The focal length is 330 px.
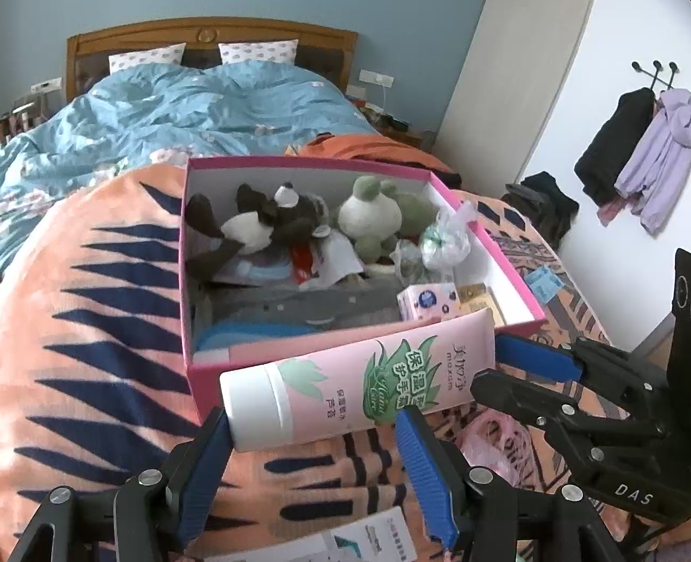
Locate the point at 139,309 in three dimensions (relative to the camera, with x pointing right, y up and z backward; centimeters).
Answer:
(-19.8, -2.2, -27.4)

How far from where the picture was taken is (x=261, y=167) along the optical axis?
328 mm

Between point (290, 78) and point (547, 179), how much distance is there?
4.628ft

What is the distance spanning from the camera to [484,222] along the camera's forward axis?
601 millimetres

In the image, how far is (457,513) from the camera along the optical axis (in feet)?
0.196

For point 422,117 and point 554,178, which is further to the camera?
point 422,117

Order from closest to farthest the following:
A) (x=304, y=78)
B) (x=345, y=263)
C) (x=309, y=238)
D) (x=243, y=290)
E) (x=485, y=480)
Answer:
(x=485, y=480) < (x=243, y=290) < (x=345, y=263) < (x=309, y=238) < (x=304, y=78)

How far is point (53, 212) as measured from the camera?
0.360m

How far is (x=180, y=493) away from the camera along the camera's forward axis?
5.9 centimetres

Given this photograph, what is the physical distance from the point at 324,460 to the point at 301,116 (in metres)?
1.178

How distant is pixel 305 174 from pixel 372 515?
1.098 feet

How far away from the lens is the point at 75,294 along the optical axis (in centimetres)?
26.2

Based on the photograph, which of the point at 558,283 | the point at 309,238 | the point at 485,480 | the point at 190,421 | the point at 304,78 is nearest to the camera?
the point at 485,480

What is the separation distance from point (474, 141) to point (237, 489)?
2366 mm

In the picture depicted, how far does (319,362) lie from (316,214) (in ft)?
0.782

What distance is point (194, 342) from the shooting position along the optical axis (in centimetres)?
21.4

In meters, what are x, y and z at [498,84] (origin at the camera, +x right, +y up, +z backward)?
(1.017, 1.323, -1.741)

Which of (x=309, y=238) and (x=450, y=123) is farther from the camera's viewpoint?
(x=450, y=123)

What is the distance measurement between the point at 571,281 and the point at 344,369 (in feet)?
2.051

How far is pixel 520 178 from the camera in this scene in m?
1.727

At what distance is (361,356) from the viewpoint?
0.419 ft

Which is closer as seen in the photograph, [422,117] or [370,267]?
[370,267]

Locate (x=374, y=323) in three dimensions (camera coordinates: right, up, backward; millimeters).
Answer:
(26, -37, -288)
